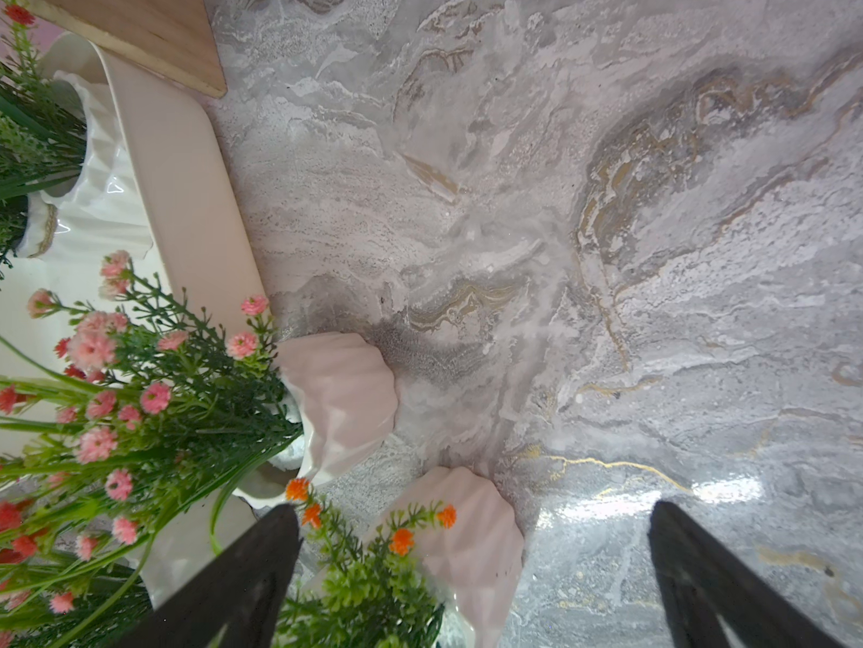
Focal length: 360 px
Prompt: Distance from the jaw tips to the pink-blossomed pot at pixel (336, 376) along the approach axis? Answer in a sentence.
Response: For the fingertips to be even with the pink-blossomed pot at pixel (336, 376), the arm must advance 4.5 in.

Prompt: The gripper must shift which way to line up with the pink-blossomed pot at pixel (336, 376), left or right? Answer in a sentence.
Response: With the gripper as reference, the pink-blossomed pot at pixel (336, 376) sits to the left.

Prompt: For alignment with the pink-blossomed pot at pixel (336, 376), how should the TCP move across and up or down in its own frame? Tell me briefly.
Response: Go 3.1 in to the left and 1.4 in down.

